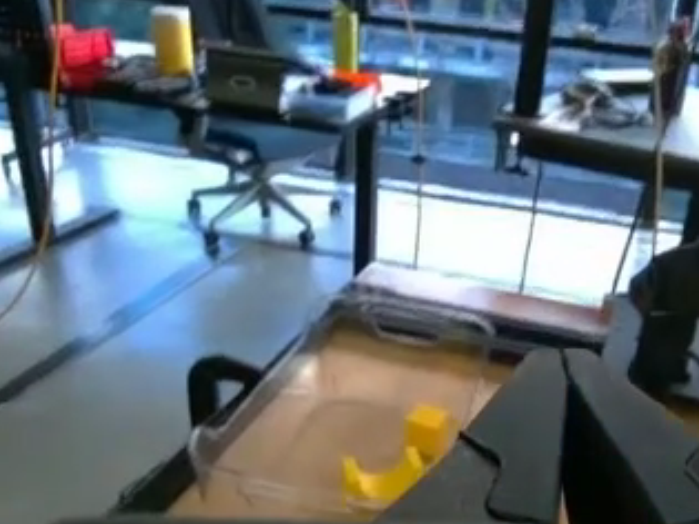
Input: What is the true 3D distance from pixel (x=411, y=56) to pixel (x=484, y=192)? In feet, please. Tell me briefly.
Output: 2.5 ft
Input: Tell me if pixel (x=89, y=72) is nearer to the camera than 4 ft.
Output: No
Input: Which of the two, pixel (x=165, y=269) or pixel (x=484, y=192), is further from the camera? Tell me briefly.
Output: Farther: pixel (x=484, y=192)
Input: How far away from the viewer does pixel (x=693, y=389) sit? In feet, please. Tell me briefly.
Output: Somewhere near 2.3 ft.
Input: the depth at pixel (x=411, y=56)? In feet, please. Tell me briefly.
Output: 11.8 ft or so.
Input: ok so pixel (x=602, y=491) and pixel (x=396, y=429), which one is further away from the camera in this shot
Answer in a sentence.
Output: I think pixel (x=396, y=429).
